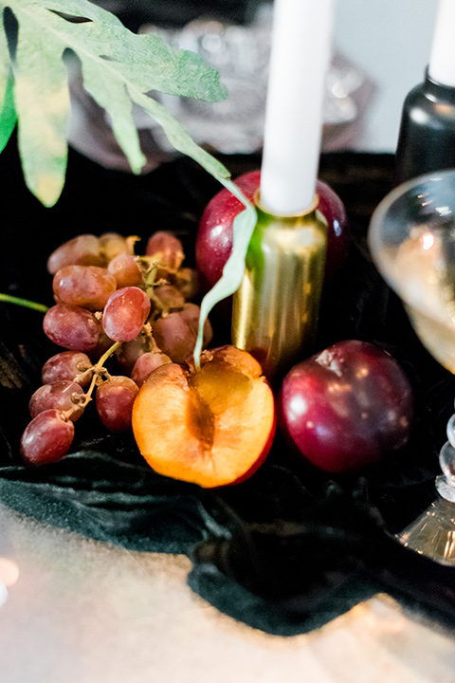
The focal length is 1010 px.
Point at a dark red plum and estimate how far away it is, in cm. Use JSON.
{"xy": [346, 407], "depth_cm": 39.3}
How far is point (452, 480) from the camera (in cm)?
40.5
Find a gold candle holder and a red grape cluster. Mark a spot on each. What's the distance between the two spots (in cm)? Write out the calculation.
Gold candle holder: at (282, 289), depth: about 39.9 cm
Red grape cluster: at (108, 328), depth: about 41.1 cm
Difference across the image: about 7.2 cm
Depth difference = 41.1 - 39.9 = 1.2 cm
Distance = sqrt(difference across the image^2 + depth difference^2) = sqrt(7.2^2 + 1.2^2) = 7.3 cm
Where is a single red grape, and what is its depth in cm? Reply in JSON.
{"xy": [83, 286], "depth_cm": 42.5}
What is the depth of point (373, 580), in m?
0.375
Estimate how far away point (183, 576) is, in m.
0.383
